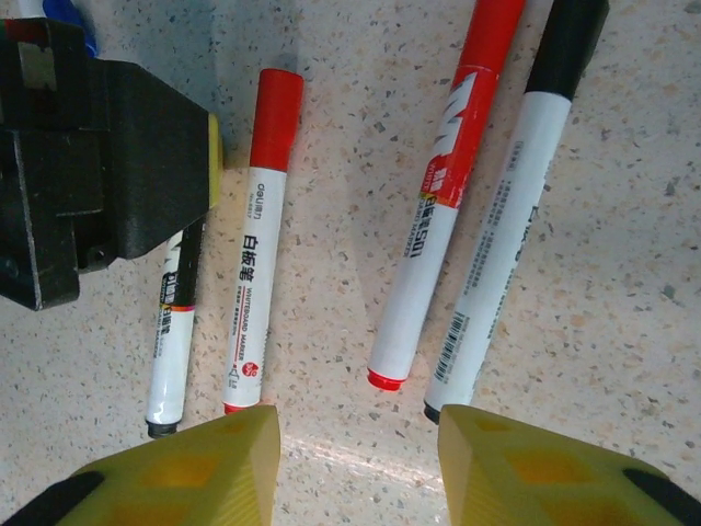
- For a straight-on approach to the marker pen at pixel column 575, row 21, what lateral and vertical repositioning does the gripper need first? A rough figure will do.
- Right: 3in / up: 3in.
- How far past the fingertips, in the pointing direction, is the marker pen at pixel column 575, row 21? A rough figure will do.
- Approximately 3in.
